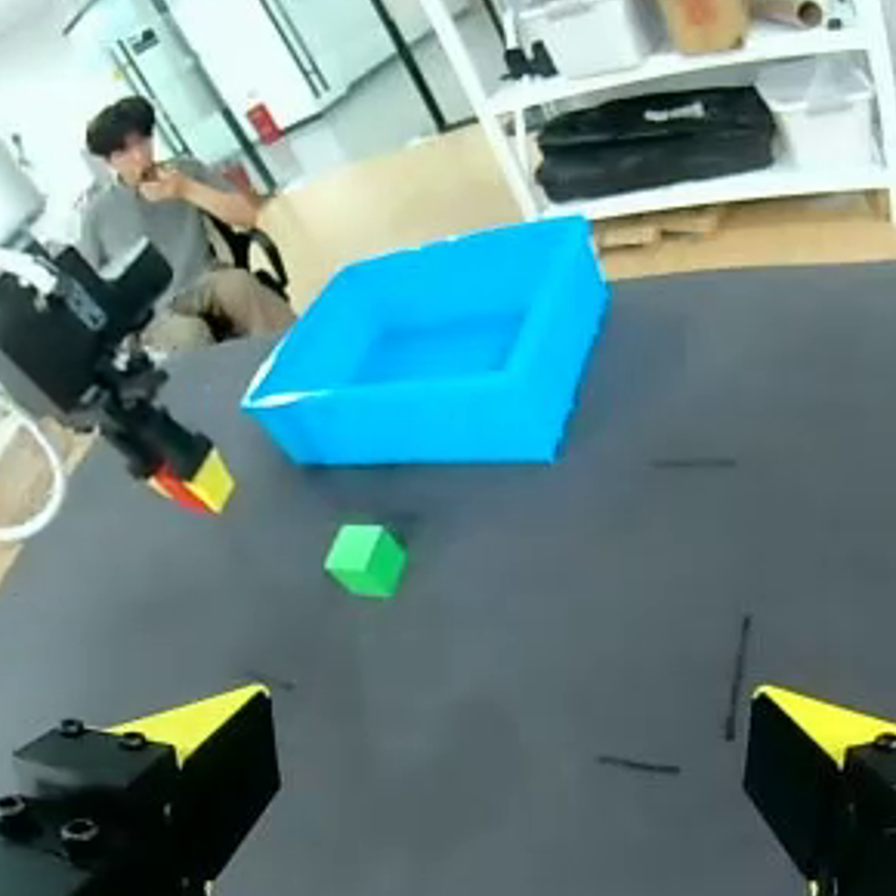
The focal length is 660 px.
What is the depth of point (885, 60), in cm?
118.9
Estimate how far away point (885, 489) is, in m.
0.288
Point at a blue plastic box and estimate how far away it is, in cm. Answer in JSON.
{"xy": [440, 353], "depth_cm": 50.1}
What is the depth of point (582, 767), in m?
0.260
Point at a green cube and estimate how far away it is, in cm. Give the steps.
Pixel: (366, 557)
Edges: (325, 562), (403, 562)
Apparent span = 403 - 325 = 78 px
Real span: about 4.5 cm
Depth = focal length * real span / apparent span = 660 * 4.5 / 78 = 38.1 cm
